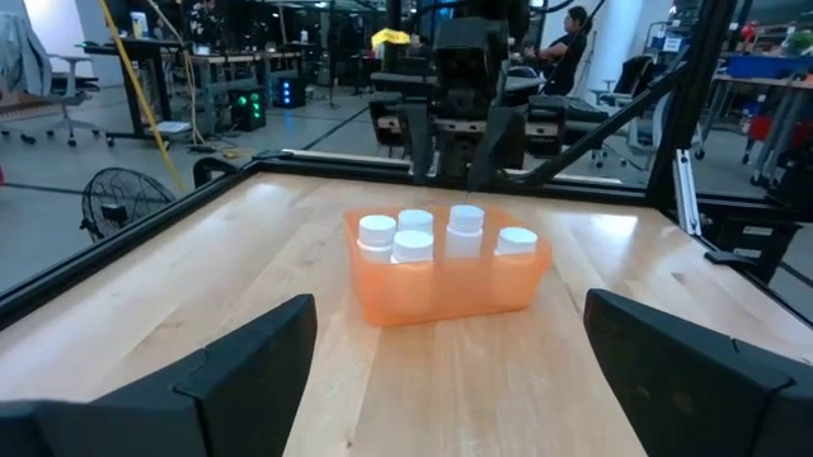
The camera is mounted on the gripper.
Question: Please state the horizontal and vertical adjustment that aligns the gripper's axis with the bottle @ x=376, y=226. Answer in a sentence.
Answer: Move the gripper 0.04 m left and 0.07 m down.

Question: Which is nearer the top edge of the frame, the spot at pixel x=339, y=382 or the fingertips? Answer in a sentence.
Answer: The fingertips are nearer the top of the frame than the spot at pixel x=339, y=382.

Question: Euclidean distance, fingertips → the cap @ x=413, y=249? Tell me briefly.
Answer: Close to 0.28 m.

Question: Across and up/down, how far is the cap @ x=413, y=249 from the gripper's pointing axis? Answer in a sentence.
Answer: The alignment correction needed for the cap @ x=413, y=249 in the gripper's frame is 0.01 m left and 0.09 m down.

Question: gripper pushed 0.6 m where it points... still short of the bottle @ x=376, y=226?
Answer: no

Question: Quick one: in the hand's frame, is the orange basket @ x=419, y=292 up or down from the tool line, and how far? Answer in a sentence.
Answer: Move 0.12 m down.

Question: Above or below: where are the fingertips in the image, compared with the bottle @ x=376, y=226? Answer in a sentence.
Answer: In the image, the fingertips are below the bottle @ x=376, y=226.

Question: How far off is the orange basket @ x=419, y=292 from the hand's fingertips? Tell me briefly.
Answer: Something like 0.25 m.

